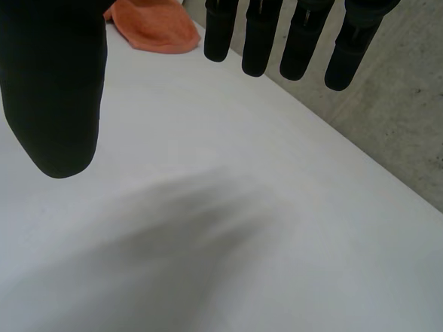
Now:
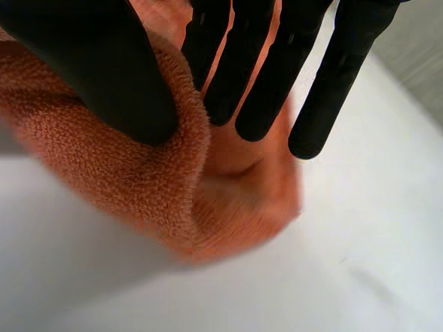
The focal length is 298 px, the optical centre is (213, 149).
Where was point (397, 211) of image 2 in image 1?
[346, 275]
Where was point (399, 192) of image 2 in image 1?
[345, 250]
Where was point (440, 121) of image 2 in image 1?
[371, 150]
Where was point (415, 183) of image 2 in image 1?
[358, 231]
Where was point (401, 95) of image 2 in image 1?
[332, 134]
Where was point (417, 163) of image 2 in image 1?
[357, 207]
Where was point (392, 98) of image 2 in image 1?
[324, 141]
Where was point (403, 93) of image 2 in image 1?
[333, 131]
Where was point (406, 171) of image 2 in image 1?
[348, 221]
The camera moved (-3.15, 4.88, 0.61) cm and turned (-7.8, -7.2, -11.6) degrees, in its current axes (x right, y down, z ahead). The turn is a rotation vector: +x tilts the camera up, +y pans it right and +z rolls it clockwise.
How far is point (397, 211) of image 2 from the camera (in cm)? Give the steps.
In image 1: (346, 275)
Lens distortion: small
Corrected for the turn = (346, 275) rotated by (7.8, 7.2, 11.6) degrees = (360, 263)
Disparity in y = 263 − 211 = 52 px
Pixels from centre = 263 − 149 = 114 px
Depth = (focal length × move down − pixels from centre × move ahead) ÷ disparity = (298 × 4.88 − 114 × 0.61) ÷ 52 = (1454.24 − 69.54) ÷ 52 = 1384.7 ÷ 52 = 26.6 cm
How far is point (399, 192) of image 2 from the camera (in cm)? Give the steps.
In image 1: (345, 250)
Lens distortion: small
Corrected for the turn = (345, 250) rotated by (7.8, 7.2, 11.6) degrees = (365, 240)
Disparity in y = 240 − 192 = 48 px
Pixels from centre = 240 − 149 = 91 px
Depth = (focal length × move down − pixels from centre × move ahead) ÷ disparity = (298 × 4.88 − 91 × 0.61) ÷ 48 = (1454.24 − 55.51) ÷ 48 = 1398.73 ÷ 48 = 29.1 cm
